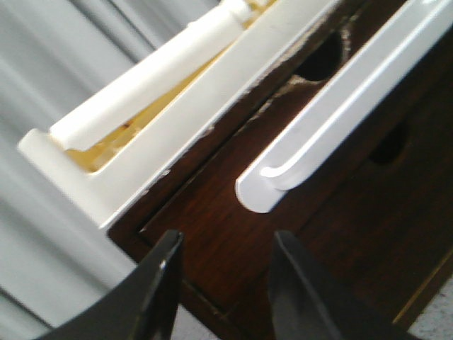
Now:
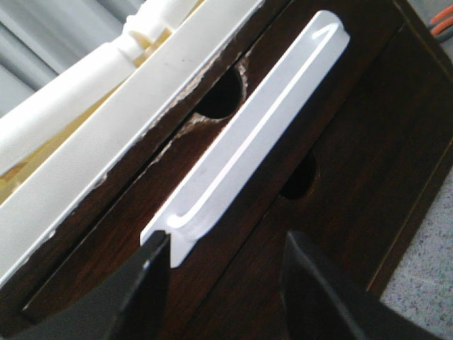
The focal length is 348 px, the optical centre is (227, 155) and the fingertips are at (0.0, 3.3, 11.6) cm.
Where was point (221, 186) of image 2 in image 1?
[317, 143]
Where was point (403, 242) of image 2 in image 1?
out of view
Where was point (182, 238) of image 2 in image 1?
[273, 187]
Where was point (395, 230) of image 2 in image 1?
out of view
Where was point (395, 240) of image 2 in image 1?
out of view
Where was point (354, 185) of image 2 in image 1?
[446, 156]
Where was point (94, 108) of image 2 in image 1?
[205, 66]
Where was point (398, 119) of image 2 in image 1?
out of view
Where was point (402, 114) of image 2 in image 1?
out of view
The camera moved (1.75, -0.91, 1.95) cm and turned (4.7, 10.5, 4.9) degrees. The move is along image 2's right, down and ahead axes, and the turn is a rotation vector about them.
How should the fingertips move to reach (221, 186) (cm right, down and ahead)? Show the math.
Match in image 1: (317, 143)
Lens distortion: small
Corrected for the turn = (317, 143) rotated by (-4.7, -10.5, -4.9) degrees = (251, 167)
Disparity in x = 251 − 221 = 30 px
Pixels from centre = 251 − 227 = 24 px
Depth = (focal length × move right − pixels from centre × move ahead) / disparity = (348 × 1.75 − 24 × 1.95) / 30 = (609 − 46.8) / 30 = 562.2 / 30 = 18.7 cm
Right of the camera = (x − centre x) × depth / focal length = (221 − 227) × 18.7 / 348 = -0.3 cm
Down from the camera = (y − centre y) × depth / focal length = (186 − 155) × 18.7 / 348 = 1.7 cm
From the fingertips = (right, down, depth) − fingertips = (-0.3, 1.7, 18.7) − (0.0, 3.3, 11.6) = (-0.3, -1.6, 7.1) cm
Would the fingertips close on that exact spot? no
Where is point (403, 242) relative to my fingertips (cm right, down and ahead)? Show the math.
Match in image 1: out of view, so can't triangulate
Depth by eye ≈ 27.4 cm
Right of the camera = (x − centre x) × depth / focal length = (403 − 227) × 27.4 / 348 = 13.9 cm
Down from the camera = (y − centre y) × depth / focal length = (242 − 155) × 27.4 / 348 = 6.8 cm
From the fingertips = (right, down, depth) − fingertips = (13.9, 6.8, 27.4) − (0.0, 3.3, 11.6) = (13.9, 3.5, 15.8) cm
Would the fingertips close on that exact spot? no
